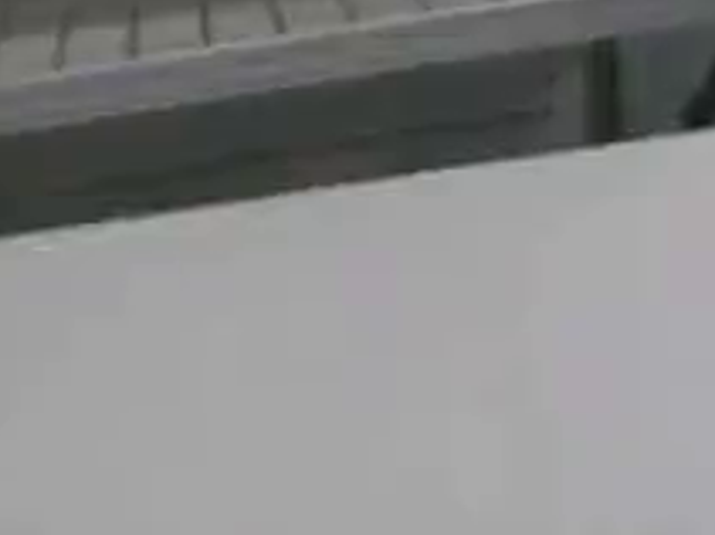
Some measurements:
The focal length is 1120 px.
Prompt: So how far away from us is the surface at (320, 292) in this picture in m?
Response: 0.363 m

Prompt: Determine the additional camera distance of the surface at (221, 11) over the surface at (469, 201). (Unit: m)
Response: 0.556 m

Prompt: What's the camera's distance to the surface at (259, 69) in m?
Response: 0.866 m

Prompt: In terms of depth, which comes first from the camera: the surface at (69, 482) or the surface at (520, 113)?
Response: the surface at (69, 482)

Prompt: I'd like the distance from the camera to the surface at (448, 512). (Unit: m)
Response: 0.263 m

